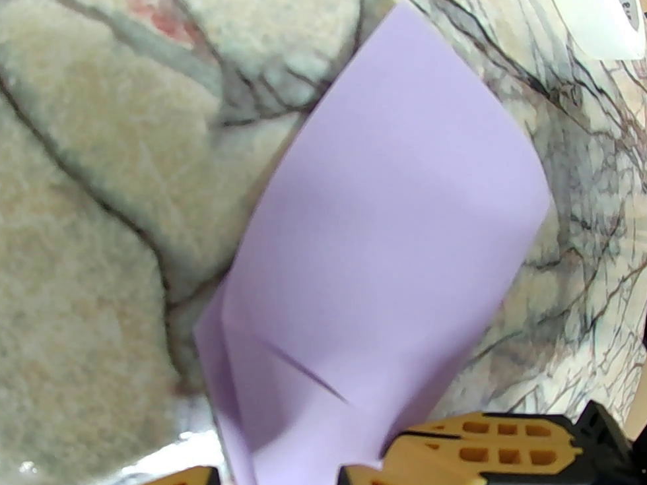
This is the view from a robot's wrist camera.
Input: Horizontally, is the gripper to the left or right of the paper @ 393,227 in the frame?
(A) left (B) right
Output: A
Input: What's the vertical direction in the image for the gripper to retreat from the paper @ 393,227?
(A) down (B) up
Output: A
